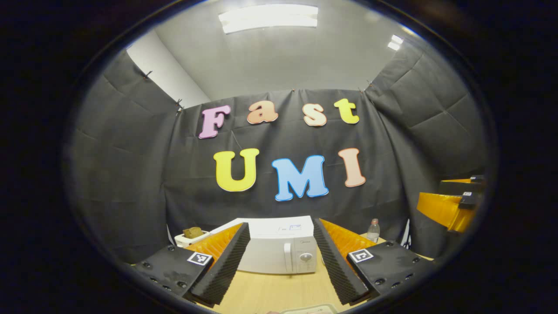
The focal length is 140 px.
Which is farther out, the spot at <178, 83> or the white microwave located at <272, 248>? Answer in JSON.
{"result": "spot at <178, 83>"}
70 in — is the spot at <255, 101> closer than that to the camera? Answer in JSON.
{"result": true}
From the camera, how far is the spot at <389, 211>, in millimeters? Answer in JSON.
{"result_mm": 723}
